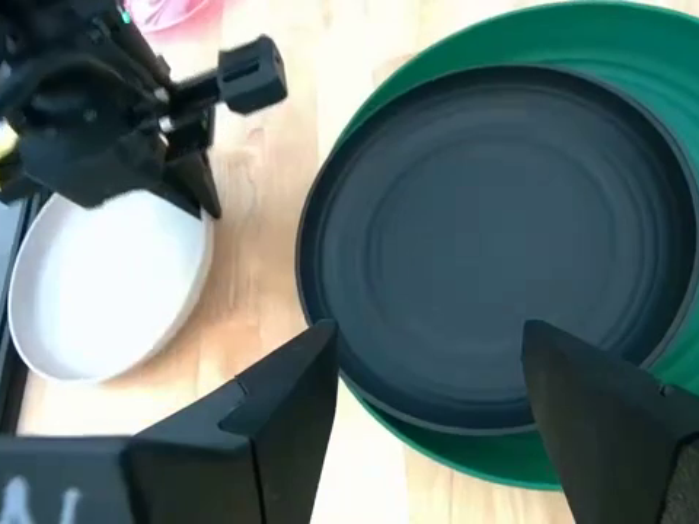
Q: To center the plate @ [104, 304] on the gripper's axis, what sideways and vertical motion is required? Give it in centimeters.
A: The gripper should go 23.1 centimeters to the left and 9.5 centimeters down.
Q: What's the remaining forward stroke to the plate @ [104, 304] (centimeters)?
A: Looks like 23.1 centimeters.
